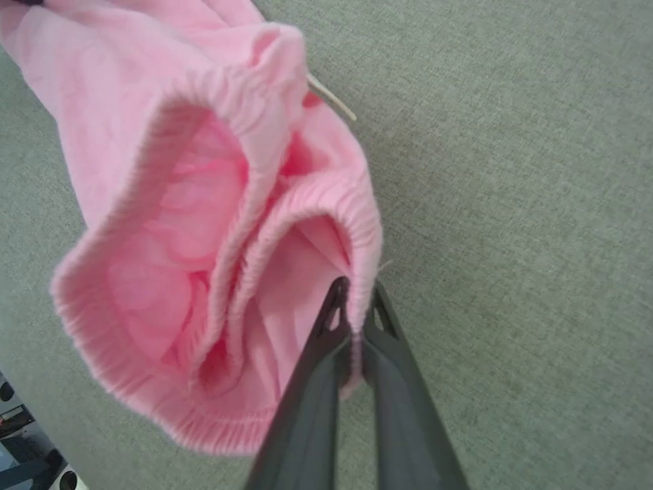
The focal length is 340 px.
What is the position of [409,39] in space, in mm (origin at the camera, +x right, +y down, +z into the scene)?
(47, -117, 187)

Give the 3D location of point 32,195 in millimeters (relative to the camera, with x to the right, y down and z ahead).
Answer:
(-185, -31, 222)

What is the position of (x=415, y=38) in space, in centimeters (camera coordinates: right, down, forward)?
(5.1, -11.8, 18.7)

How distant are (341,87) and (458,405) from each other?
0.167m

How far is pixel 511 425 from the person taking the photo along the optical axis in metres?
0.129

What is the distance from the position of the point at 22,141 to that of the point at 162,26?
13.3 centimetres

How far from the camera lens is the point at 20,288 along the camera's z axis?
21.4 cm

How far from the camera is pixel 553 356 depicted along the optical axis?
131 mm

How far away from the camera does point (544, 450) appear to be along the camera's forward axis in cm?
12.4

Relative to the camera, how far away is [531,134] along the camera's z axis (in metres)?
0.156

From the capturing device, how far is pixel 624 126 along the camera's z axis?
149 millimetres

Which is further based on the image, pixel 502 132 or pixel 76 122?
pixel 76 122

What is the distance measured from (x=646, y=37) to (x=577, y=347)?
0.593 feet

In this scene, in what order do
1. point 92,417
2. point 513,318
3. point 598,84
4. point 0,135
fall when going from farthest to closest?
point 0,135 → point 92,417 → point 598,84 → point 513,318

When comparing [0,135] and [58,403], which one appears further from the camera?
[0,135]

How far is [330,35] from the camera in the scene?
19.7 centimetres

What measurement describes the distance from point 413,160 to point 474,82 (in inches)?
2.26

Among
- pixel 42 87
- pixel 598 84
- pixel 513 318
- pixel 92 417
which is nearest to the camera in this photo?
pixel 513 318

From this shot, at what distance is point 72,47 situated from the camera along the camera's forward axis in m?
0.192

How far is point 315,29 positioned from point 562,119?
0.148 meters

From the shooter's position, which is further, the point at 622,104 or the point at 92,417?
the point at 92,417

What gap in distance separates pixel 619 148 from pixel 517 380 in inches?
4.75

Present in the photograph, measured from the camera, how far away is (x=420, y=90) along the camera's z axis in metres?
0.175
